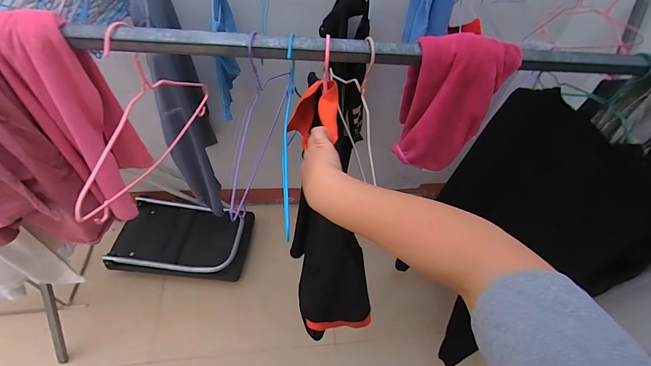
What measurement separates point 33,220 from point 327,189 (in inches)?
21.70

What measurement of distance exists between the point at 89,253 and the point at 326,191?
167.6 centimetres

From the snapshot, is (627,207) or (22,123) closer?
(22,123)

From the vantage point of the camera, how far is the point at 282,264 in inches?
63.59

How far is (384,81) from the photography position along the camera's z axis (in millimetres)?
1726

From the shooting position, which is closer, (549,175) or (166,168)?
(549,175)

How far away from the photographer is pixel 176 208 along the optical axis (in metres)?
1.790

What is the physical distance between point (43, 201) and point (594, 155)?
109.5 cm

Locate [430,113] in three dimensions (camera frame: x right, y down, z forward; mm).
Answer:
(181, -120, 543)

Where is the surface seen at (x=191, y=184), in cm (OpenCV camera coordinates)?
(-47.8, 0.4, 113.1)

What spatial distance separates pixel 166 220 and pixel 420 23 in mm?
1555

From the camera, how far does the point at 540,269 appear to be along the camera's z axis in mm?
264

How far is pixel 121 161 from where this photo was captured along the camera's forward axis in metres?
0.613

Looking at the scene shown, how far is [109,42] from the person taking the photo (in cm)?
43.3

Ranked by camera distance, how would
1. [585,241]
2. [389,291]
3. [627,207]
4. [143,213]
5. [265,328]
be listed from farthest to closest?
[143,213] > [265,328] > [389,291] > [585,241] > [627,207]

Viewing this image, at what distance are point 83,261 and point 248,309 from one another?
0.836m

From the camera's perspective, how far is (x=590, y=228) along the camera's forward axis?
33.55 inches

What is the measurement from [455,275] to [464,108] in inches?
12.82

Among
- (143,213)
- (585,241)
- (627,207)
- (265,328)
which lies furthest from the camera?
(143,213)

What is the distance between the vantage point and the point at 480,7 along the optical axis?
1.152 meters

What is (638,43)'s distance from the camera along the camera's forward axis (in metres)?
0.906

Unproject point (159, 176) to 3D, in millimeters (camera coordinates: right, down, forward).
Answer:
(-862, -36, 1642)

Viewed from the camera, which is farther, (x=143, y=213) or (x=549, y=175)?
(x=143, y=213)
